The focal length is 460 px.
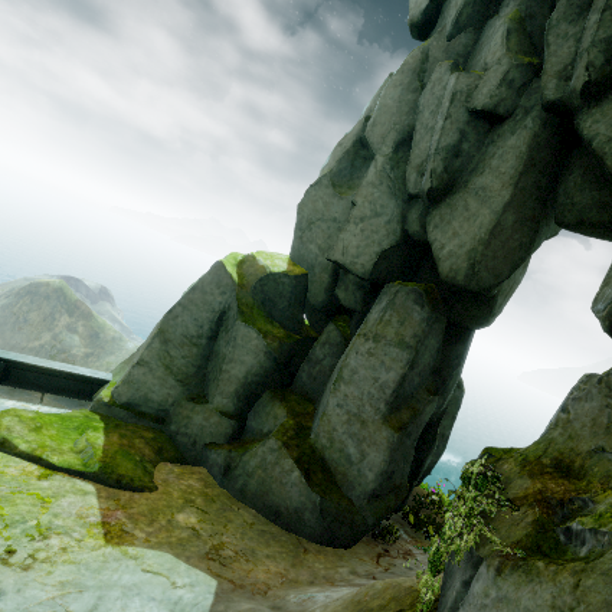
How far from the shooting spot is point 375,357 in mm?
11813

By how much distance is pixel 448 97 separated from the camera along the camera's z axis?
1132 cm

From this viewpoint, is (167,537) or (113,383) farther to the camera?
(113,383)

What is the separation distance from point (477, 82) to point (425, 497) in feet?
40.1

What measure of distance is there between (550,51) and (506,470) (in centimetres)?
877

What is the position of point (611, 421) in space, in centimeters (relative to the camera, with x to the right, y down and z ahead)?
(417, 157, 578)

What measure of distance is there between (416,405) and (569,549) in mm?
7292

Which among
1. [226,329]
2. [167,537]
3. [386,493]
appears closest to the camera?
[167,537]

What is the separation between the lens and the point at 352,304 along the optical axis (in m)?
14.1

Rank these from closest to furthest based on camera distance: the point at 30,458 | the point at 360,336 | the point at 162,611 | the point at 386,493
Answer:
the point at 162,611, the point at 30,458, the point at 386,493, the point at 360,336

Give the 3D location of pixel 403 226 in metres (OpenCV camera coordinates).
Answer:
(2.76, -2.14, 12.81)

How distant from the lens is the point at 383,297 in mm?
12598

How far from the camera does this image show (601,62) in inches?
333

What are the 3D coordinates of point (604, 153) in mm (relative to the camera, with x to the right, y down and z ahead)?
(5639, -2854, 8486)

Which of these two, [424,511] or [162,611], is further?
[424,511]

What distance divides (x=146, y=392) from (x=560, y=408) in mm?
11176

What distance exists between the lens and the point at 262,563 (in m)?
9.15

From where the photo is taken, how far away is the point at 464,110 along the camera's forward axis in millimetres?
11075

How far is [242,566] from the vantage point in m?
8.87

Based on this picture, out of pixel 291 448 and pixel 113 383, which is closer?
pixel 291 448

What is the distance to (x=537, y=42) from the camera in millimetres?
10640

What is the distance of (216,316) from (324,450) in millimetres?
5265

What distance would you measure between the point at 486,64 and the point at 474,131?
1.52m
